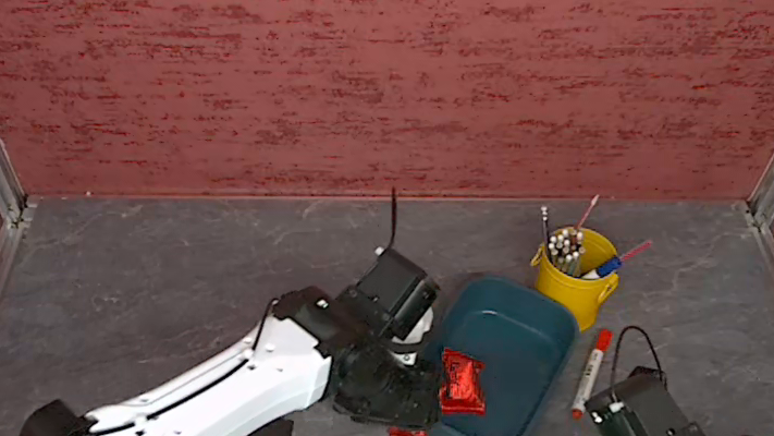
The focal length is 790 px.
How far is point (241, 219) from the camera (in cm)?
121.8
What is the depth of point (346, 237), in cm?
120.2
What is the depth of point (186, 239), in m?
1.191
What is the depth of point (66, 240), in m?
1.191
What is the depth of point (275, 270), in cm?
115.3
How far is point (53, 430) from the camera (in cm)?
47.7
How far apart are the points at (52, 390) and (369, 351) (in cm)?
57.4
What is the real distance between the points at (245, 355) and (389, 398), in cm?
20.6
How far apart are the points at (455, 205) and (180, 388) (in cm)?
77.8
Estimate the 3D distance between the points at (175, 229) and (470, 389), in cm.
52.0
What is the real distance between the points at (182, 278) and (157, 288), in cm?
3.8
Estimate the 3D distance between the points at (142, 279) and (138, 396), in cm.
64.0
